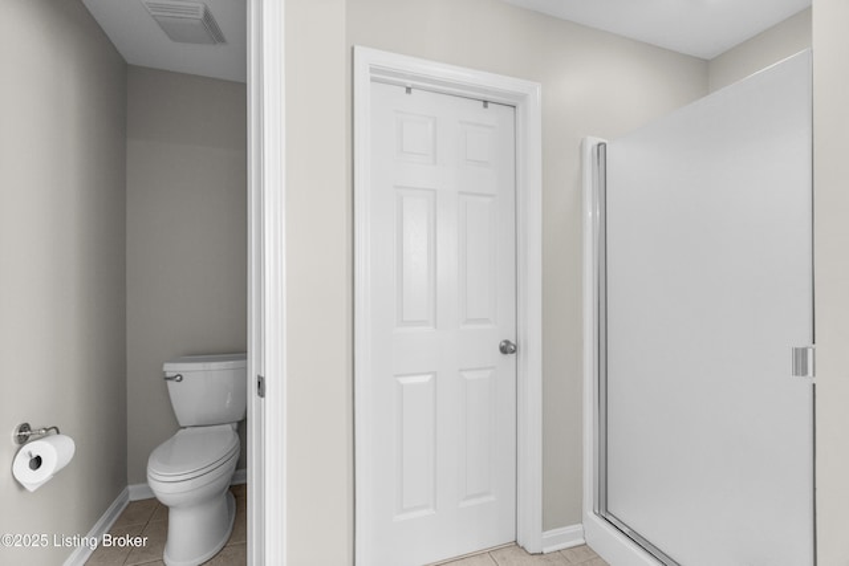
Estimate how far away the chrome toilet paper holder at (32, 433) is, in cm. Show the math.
Opposite edges: (13, 440), (58, 427)
True size ~ 16.3 cm
Apparent size = sqrt((58 - 13)**2 + (440 - 427)**2) = 47 px
Focal length ~ 410 px
Distance from the camera = focal length * true size / apparent size = 410 * 16.3 / 47 = 142.2 cm
